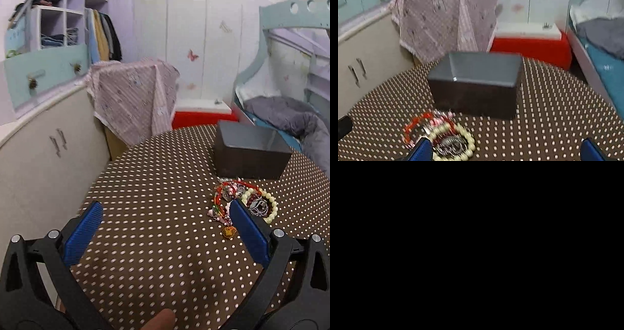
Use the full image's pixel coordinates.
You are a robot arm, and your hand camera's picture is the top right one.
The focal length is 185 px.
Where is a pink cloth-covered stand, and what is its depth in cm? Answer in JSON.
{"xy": [446, 22], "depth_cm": 98.8}
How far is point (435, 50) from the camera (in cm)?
109.4
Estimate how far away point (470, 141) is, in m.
0.239
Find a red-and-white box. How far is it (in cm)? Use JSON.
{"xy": [530, 43], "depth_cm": 144.5}
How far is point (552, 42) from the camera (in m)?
1.422
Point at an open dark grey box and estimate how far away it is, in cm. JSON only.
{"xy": [476, 84], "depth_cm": 25.8}
